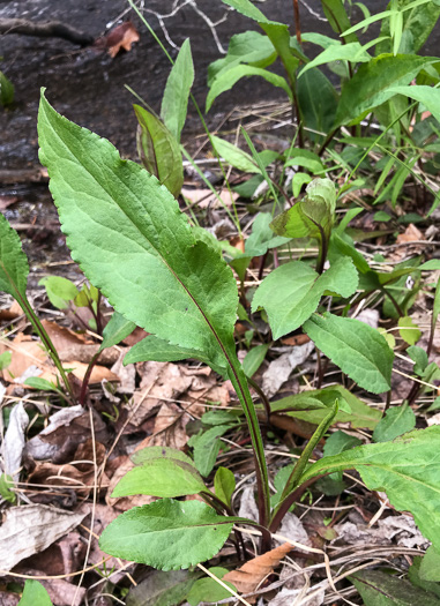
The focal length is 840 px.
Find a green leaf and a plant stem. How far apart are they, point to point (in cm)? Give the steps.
Green leaf: at (136, 242), depth: about 46.7 cm
Plant stem: at (254, 438), depth: about 50.1 cm
Offset across the image: about 13.2 cm
Depth offset = 50.1 - 46.7 = 3.4 cm
Distance = sqrt(offset across the image^2 + depth offset^2) = sqrt(13.2^2 + 3.4^2) = 13.6 cm
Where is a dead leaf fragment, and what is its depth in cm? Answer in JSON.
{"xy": [256, 569], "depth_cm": 51.0}
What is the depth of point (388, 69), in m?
0.65
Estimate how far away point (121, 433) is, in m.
0.63
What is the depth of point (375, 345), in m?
0.54
